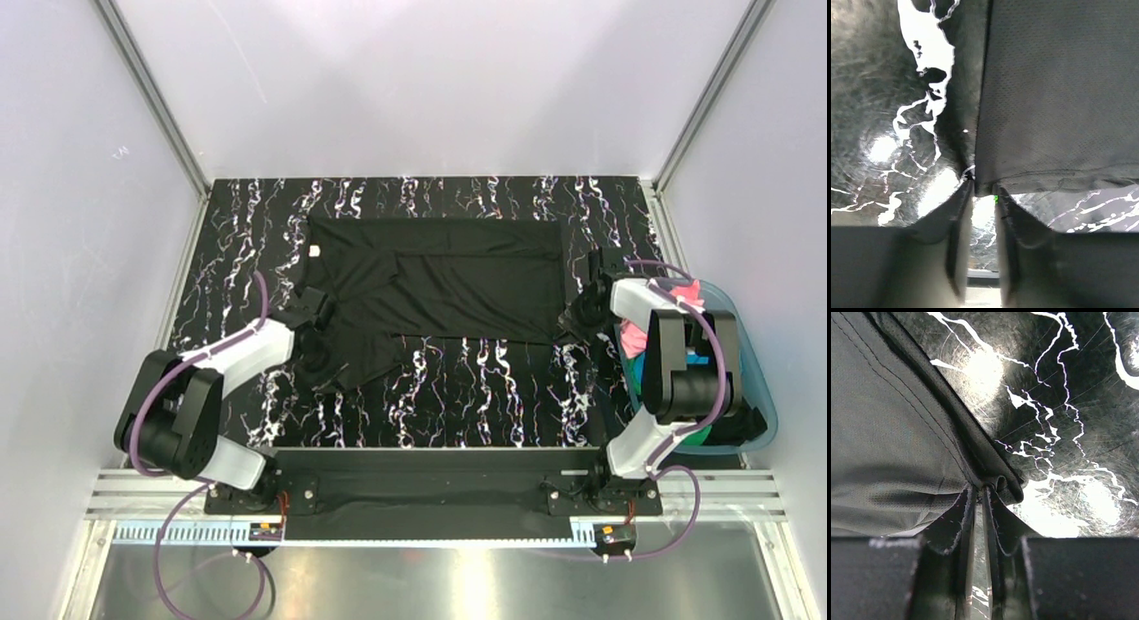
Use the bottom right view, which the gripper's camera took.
Input: What's the fingertip-to-target distance if the target is the cloth located at [839, 410]?
Output: roughly 8.4 cm
